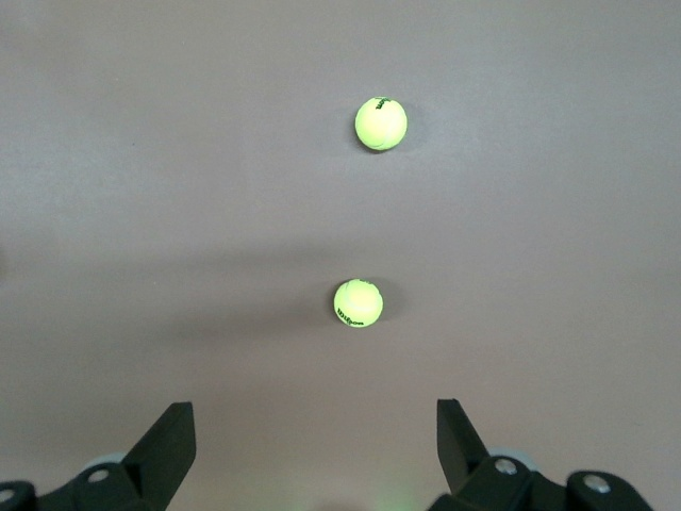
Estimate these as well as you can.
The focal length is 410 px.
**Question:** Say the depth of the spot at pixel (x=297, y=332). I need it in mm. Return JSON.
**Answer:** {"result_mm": 634}

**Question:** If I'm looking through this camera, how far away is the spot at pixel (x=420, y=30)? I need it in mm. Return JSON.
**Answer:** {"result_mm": 552}

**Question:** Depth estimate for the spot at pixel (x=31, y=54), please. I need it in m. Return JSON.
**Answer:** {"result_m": 0.569}

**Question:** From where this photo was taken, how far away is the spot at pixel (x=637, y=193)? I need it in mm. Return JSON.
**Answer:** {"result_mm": 583}

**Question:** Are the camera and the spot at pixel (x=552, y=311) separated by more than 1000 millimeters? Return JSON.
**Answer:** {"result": false}

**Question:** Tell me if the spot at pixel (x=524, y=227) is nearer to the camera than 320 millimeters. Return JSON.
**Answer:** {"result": false}

